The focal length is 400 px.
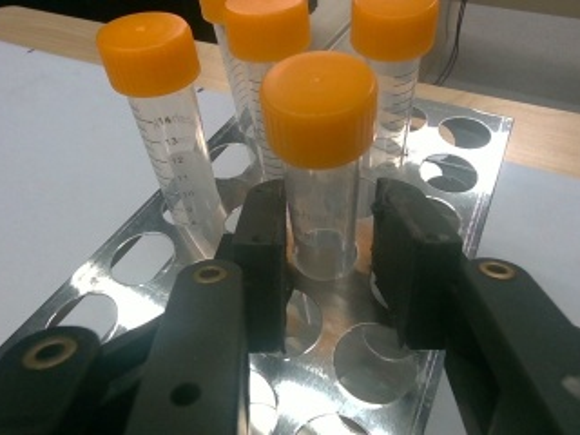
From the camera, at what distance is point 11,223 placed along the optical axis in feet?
0.77

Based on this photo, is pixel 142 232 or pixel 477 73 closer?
pixel 142 232

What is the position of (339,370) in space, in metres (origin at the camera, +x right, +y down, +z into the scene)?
(0.012, 0.036, 0.091)

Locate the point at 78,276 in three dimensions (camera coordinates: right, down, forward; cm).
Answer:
(-6.1, 1.7, 11.5)

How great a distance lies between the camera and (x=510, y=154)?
26.6cm

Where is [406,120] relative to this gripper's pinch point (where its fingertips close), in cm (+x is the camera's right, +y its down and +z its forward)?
(2.2, -3.5, 0.4)

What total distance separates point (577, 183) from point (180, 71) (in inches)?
9.17

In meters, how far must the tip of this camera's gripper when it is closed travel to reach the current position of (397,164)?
0.04

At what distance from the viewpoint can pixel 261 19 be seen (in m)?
0.09

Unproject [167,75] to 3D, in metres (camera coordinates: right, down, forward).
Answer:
(-0.027, -0.032, 0.088)

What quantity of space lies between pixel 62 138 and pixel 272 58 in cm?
24.8

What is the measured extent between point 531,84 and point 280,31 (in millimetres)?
1748

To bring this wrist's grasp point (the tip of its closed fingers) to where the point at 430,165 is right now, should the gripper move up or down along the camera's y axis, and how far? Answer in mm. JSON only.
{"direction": "up", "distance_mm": 24}

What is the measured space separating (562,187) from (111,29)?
0.24 metres

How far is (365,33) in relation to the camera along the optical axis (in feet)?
0.31

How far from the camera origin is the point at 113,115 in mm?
299

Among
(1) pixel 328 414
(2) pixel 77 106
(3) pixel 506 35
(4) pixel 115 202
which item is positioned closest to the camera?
(1) pixel 328 414

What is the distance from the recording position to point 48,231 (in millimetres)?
227

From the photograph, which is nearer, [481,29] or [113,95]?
[113,95]

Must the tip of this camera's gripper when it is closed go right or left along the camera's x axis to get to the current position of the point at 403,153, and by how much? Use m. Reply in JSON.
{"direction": "right", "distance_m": 0.025}

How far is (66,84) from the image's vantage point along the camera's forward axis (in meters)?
0.34

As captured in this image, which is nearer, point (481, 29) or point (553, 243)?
point (553, 243)

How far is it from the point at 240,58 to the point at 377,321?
0.241ft

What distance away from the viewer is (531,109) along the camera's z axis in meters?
0.30

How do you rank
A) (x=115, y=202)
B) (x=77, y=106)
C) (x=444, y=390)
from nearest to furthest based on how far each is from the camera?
(x=444, y=390), (x=115, y=202), (x=77, y=106)

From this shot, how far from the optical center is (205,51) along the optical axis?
39.9 cm

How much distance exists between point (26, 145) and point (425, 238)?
11.95 inches
